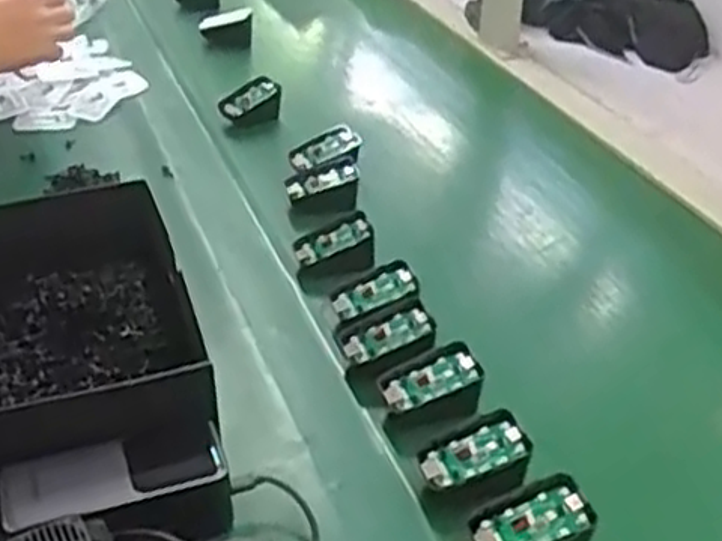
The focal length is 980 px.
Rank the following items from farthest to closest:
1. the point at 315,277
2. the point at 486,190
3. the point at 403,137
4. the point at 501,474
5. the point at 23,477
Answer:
the point at 486,190 > the point at 403,137 > the point at 315,277 > the point at 501,474 > the point at 23,477

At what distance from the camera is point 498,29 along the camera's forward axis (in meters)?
1.277

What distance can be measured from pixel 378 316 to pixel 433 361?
6.8 cm

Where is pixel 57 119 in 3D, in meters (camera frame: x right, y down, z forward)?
(-0.345, -0.172, 1.087)

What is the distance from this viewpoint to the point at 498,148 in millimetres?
1245

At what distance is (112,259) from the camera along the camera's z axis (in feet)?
2.558

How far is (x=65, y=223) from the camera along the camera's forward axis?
76.7 centimetres

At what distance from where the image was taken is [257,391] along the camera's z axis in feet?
2.254

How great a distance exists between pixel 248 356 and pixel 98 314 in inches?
4.62

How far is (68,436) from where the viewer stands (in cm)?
58.2

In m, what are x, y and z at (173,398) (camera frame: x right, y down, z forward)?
(-0.114, 0.078, 0.592)

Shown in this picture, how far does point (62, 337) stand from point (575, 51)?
2.806 ft

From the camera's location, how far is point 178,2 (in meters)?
1.430

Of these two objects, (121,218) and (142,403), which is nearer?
(142,403)

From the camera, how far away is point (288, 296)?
31.13 inches

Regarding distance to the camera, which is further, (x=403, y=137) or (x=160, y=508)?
(x=403, y=137)

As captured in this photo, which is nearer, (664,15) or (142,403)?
(142,403)

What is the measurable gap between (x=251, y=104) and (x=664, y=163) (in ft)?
1.475

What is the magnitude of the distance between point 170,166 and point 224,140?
139 millimetres

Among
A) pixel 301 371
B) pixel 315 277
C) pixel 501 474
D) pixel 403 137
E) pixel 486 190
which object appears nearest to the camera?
pixel 501 474

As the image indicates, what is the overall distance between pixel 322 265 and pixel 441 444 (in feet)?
0.796

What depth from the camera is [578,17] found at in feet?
4.434

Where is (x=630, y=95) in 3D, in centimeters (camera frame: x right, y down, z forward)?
(32.9, -21.5, 122.5)
